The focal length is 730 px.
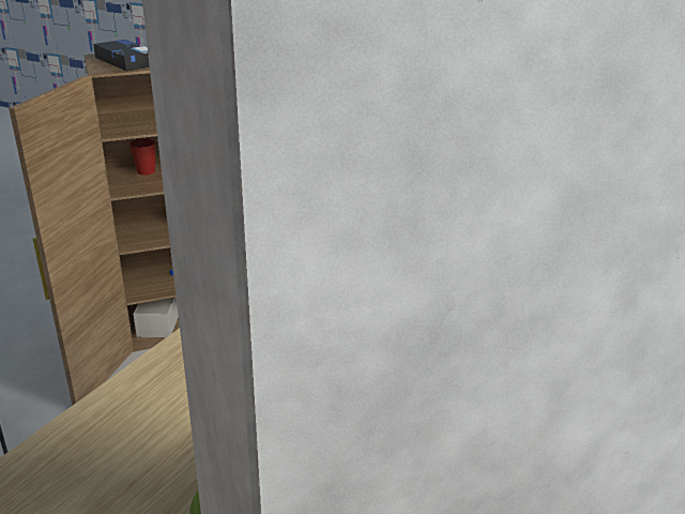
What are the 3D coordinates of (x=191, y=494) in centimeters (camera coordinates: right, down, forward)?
(-14.1, 22.0, 67.4)

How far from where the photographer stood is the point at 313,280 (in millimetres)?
272

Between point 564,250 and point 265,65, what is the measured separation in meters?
0.16

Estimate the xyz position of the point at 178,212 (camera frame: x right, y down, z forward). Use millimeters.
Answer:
(-85, -23, 373)

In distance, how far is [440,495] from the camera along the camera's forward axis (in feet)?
1.18

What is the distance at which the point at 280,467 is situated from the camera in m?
0.31

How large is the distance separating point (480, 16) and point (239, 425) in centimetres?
19.1

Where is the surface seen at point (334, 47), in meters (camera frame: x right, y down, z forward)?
(-0.003, -0.067, 0.234)

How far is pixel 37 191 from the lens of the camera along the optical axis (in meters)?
1.63

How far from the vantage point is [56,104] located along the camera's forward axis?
1.65 metres

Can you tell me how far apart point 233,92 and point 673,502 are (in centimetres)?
38.6

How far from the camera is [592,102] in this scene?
28.5cm

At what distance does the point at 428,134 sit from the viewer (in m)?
0.26

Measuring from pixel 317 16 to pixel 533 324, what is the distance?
0.17 meters

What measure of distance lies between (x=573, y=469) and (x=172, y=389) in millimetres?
519

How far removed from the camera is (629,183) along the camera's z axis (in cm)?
31.3

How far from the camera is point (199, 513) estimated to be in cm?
58.3
